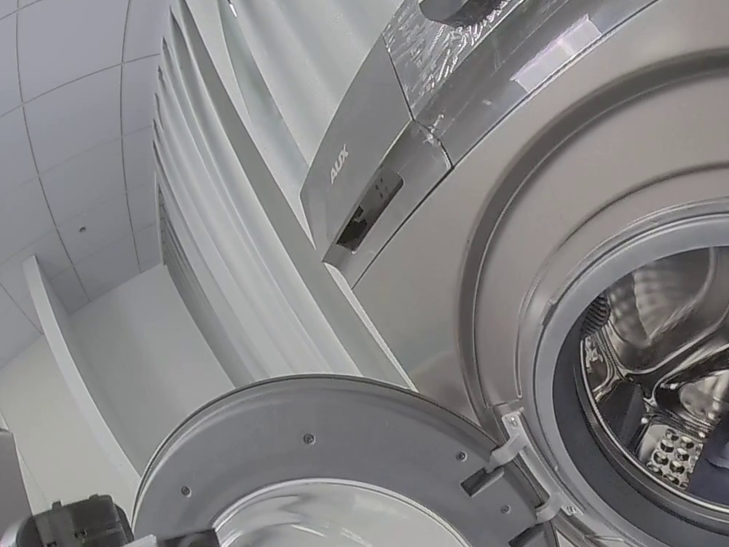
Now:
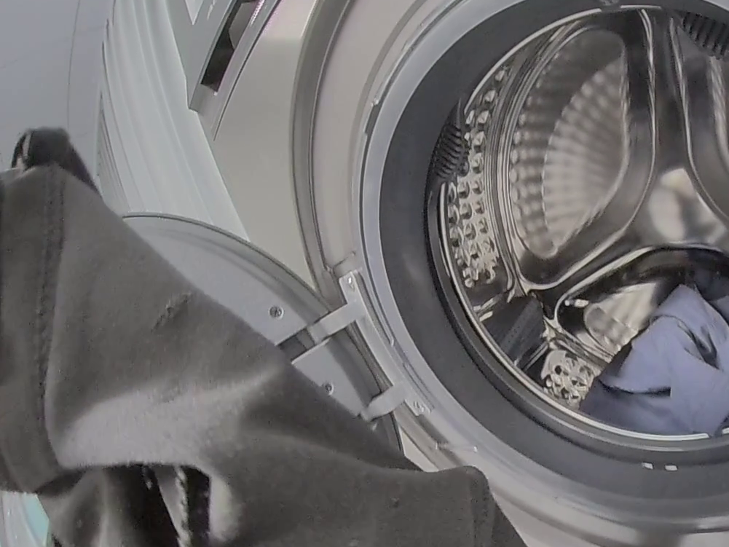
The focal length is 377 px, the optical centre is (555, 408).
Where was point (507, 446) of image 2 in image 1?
[654, 539]
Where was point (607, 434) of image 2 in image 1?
[726, 516]
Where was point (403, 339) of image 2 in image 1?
[566, 465]
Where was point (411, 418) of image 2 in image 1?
[566, 520]
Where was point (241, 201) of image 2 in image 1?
[388, 344]
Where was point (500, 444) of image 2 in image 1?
[648, 538]
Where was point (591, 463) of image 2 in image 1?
[720, 544]
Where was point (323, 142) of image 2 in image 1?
[487, 315]
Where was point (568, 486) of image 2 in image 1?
out of view
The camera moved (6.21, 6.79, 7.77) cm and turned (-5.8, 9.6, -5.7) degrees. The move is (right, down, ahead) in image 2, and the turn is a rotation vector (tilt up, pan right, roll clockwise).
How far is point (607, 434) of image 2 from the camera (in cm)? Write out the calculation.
Match in image 1: (726, 516)
Lens distortion: too large to triangulate
Estimated depth ≈ 33.4 cm
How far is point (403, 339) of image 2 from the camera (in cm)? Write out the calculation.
Match in image 1: (566, 465)
Lens distortion: too large to triangulate
Estimated depth ≈ 27.2 cm
